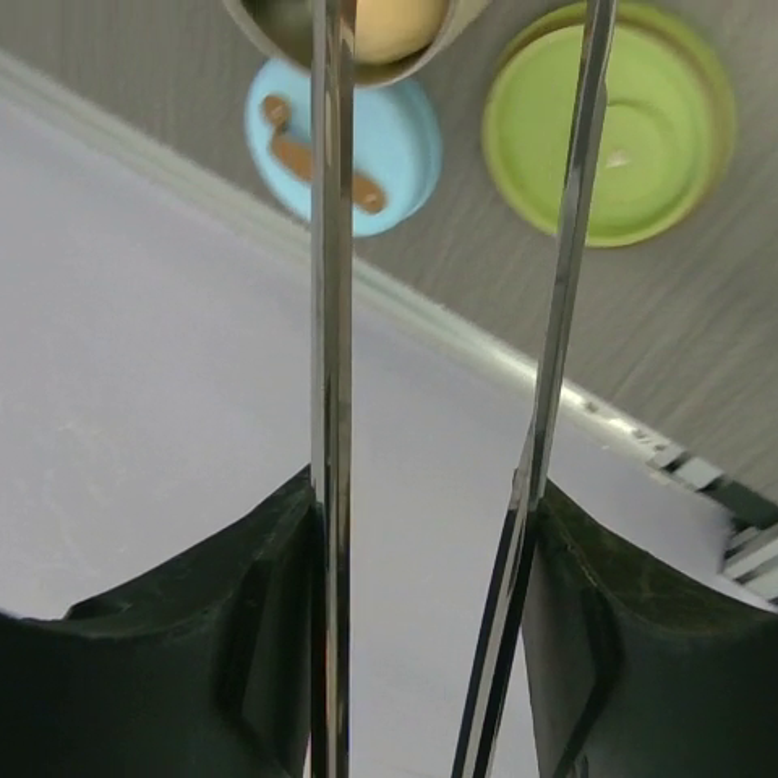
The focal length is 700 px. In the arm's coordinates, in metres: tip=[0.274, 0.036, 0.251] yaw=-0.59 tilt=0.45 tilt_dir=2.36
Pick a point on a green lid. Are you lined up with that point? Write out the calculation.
Green lid: at (655, 130)
Where the gripper would land: (660, 92)
Error right in the image ≈ 0.001 m
Error up in the image ≈ -0.016 m
Image right, in the arm's axes = (cos(yaw), sin(yaw)) = (cos(-0.59), sin(-0.59)) = (0.831, -0.556)
Image up, in the arm's axes = (-sin(yaw), cos(yaw)) = (0.556, 0.831)
Move = error right × image right + error up × image up = 0.001 × (0.831, -0.556) + (-0.016) × (0.556, 0.831) = (-0.008, -0.014) m
Target = tip + move = (0.274, 0.036) + (-0.008, -0.014) = (0.266, 0.022) m
Distance to move = √((-0.008)² + (-0.014)²) = 0.016 m
Lined up (within 0.02 m)? 0.016 < 0.02, so yes
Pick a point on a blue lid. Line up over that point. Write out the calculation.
Blue lid: at (389, 149)
Where the gripper would land: (660, 92)
Error right in the image ≈ -0.125 m
Error up in the image ≈ -0.047 m
Image right, in the arm's axes = (cos(yaw), sin(yaw)) = (cos(-0.59), sin(-0.59)) = (0.831, -0.556)
Image up, in the arm's axes = (-sin(yaw), cos(yaw)) = (0.556, 0.831)
Move = error right × image right + error up × image up = -0.125 × (0.831, -0.556) + (-0.047) × (0.556, 0.831) = (-0.130, 0.030) m
Target = tip + move = (0.274, 0.036) + (-0.130, 0.030) = (0.144, 0.066) m
Distance to move = √((-0.130)² + 0.030²) = 0.133 m
Lined up already (within 0.02 m)? 0.133 ≥ 0.02, so no
